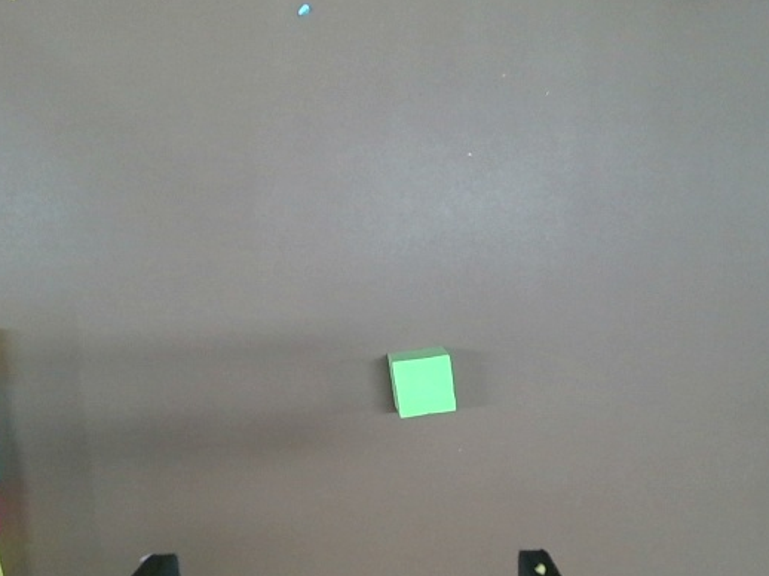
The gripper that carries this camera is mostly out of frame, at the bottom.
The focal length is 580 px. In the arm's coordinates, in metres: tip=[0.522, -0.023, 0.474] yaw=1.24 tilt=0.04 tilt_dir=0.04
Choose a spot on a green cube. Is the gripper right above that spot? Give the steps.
Green cube: pixel (423, 385)
Spot straight below the gripper: (368, 337)
Gap right in the picture ≈ 0.056 m
Gap up in the picture ≈ -0.042 m
Picture right, in the arm's axes = (cos(yaw), sin(yaw)) = (cos(1.24), sin(1.24)) = (0.325, 0.946)
Picture up, in the arm's axes = (-sin(yaw), cos(yaw)) = (-0.946, 0.325)
Move = gap right × picture right + gap up × picture up = 0.056 × (0.325, 0.946) + (-0.042) × (-0.946, 0.325) = (0.058, 0.039) m
Target = tip + move = (0.522, -0.023) + (0.058, 0.039) = (0.580, 0.016) m
Length of the move = √(0.058² + 0.039²) = 0.070 m
Lined up (within 0.02 m)? 0.070 ≥ 0.02, so no
